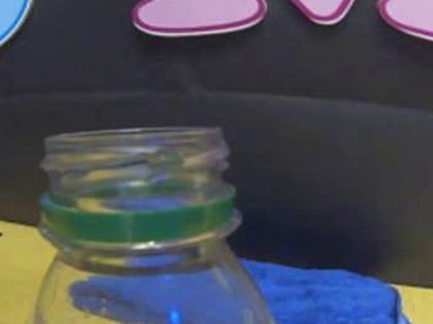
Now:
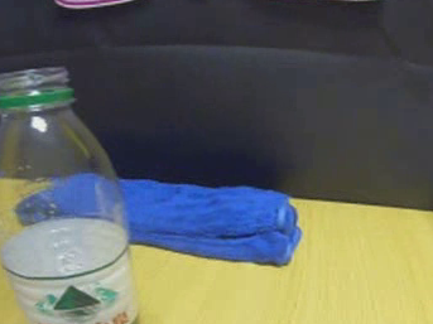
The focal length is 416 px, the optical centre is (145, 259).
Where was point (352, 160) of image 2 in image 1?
out of view
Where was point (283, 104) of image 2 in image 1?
[405, 176]
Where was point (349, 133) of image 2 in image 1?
out of view
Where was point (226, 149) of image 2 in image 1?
[331, 225]
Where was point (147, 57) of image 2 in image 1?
[247, 105]
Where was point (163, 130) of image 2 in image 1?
[258, 197]
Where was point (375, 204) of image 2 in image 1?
out of view
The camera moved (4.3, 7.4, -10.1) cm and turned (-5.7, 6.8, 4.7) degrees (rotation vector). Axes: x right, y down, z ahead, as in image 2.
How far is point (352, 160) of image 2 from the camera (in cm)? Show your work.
Match in image 1: out of view, so can't triangulate
Depth by eye ≈ 53.5 cm
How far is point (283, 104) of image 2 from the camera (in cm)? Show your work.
Match in image 1: (405, 176)
Lens distortion: too large to triangulate
Depth by eye ≈ 50.6 cm
